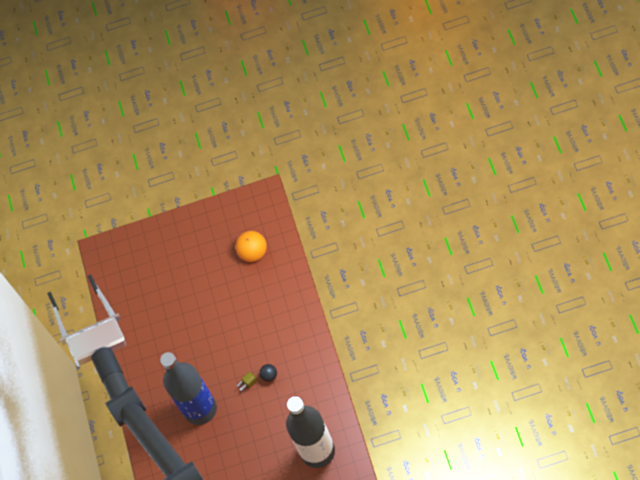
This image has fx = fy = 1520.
Measured point to point, the bottle at (188, 390) and the ball at (268, 372) are 0.23 metres apart.
Measured from the camera, the ball at (268, 372) is 3.33 metres away.
The spot at (334, 447) appears at a camera distance of 3.27 metres.
Of the spot at (304, 207) and the spot at (302, 443), the lower depth value goes to the spot at (302, 443).
Ranking the spot at (347, 241) and the spot at (186, 415) by depth, the farther comes out as the spot at (347, 241).
